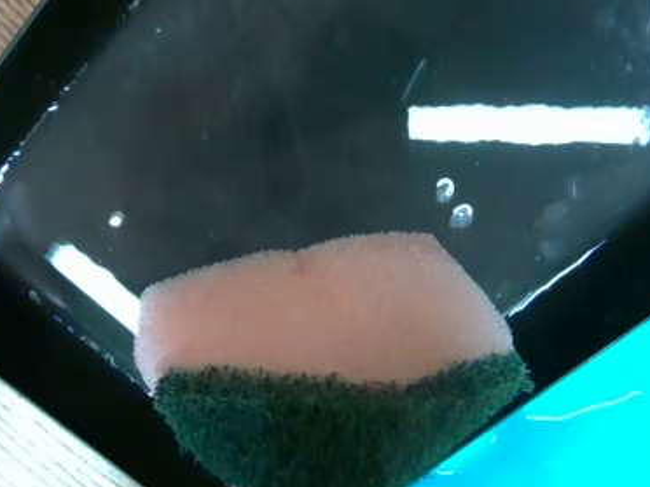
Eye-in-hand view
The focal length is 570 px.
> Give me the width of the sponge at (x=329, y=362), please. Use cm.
Approximately 5 centimetres
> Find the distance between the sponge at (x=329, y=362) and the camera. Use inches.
Approximately 3 inches
